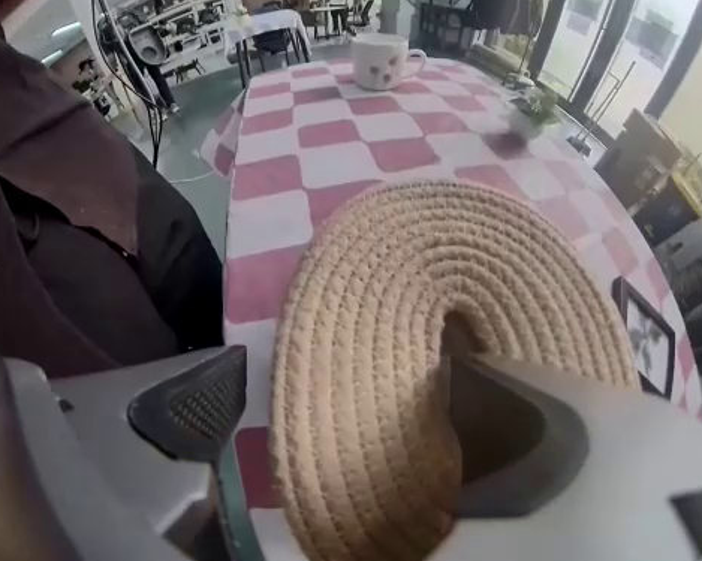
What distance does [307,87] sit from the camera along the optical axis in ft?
1.047

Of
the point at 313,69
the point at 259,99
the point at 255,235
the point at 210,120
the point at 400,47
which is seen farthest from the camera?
the point at 210,120

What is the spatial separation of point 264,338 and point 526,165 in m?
0.378

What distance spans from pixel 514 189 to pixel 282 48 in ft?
12.498

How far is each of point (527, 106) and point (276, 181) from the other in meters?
0.368

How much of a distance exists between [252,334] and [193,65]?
190.45 inches

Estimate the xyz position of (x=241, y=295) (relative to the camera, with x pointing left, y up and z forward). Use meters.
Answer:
(0.092, -0.015, 0.180)

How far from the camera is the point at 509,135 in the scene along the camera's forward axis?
10.53 inches

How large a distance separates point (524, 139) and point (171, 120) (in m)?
3.259

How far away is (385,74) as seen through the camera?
27.7cm

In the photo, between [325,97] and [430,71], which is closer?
[325,97]

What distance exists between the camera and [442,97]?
0.306m

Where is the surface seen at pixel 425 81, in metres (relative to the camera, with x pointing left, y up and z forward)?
(-0.156, 0.393, 0.333)

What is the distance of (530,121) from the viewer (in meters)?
0.223

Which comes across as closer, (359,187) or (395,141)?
(359,187)

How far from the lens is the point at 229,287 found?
183mm

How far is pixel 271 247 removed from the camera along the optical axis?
0.197 m

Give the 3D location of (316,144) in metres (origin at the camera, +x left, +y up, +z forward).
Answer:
(0.044, 0.172, 0.251)

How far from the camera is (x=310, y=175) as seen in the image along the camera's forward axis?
0.752ft

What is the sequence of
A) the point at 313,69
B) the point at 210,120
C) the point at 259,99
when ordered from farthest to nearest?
1. the point at 210,120
2. the point at 313,69
3. the point at 259,99

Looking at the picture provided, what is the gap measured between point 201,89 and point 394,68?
143.72 inches

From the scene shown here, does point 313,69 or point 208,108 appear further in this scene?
point 208,108

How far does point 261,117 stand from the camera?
0.281 m
